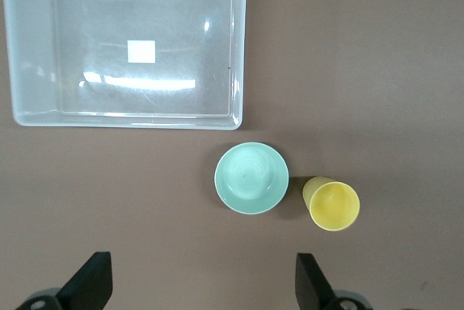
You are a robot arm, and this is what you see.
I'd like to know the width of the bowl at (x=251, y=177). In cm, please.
12.4 centimeters
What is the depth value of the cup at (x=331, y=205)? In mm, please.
519 millimeters
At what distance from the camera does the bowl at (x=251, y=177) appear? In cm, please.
54.8 centimeters
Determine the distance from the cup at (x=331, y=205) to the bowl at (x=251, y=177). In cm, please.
14.1 centimeters
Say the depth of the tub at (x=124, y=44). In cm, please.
51.3 centimeters
